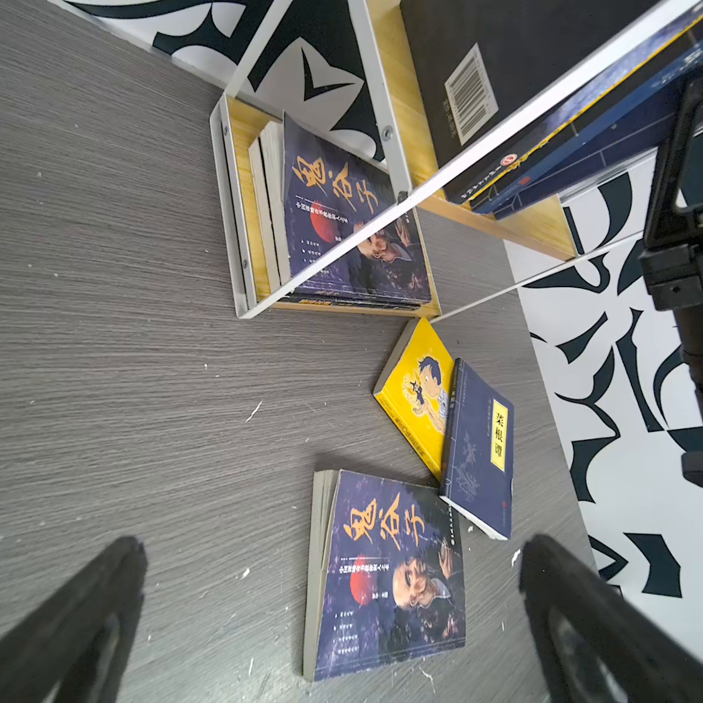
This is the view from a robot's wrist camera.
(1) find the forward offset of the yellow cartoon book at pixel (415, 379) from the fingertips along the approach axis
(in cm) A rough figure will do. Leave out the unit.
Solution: 35
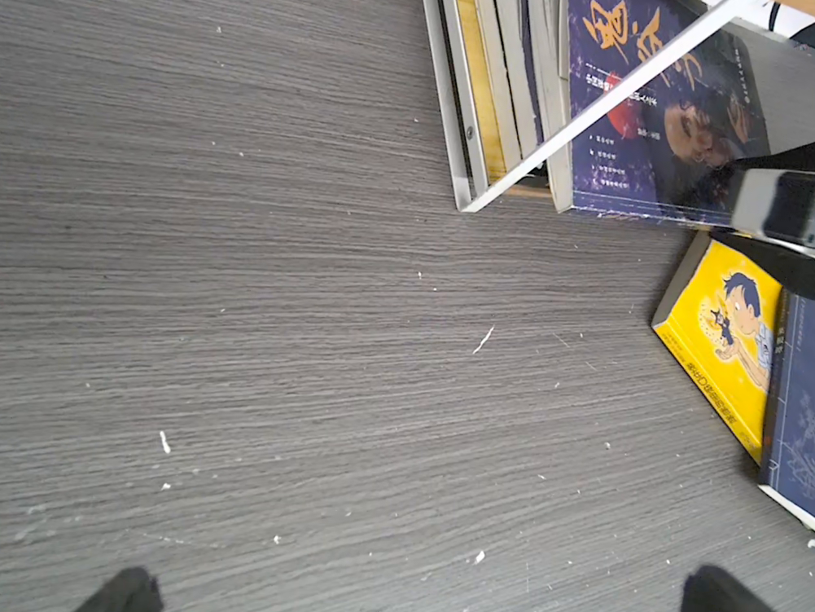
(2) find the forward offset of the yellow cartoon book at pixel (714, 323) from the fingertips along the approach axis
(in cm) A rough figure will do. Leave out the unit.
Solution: 31
